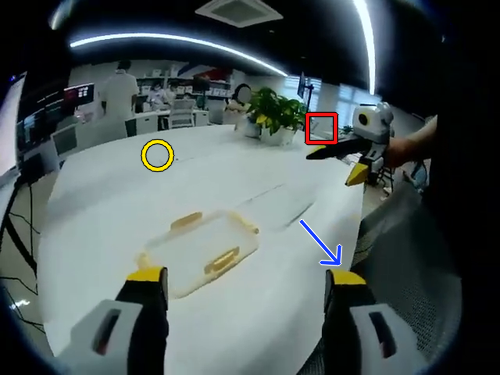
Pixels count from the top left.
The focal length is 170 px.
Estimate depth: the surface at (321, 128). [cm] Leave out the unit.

509.3

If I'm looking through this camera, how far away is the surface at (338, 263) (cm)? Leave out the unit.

24.9

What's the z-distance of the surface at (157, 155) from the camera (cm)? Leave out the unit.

56.7

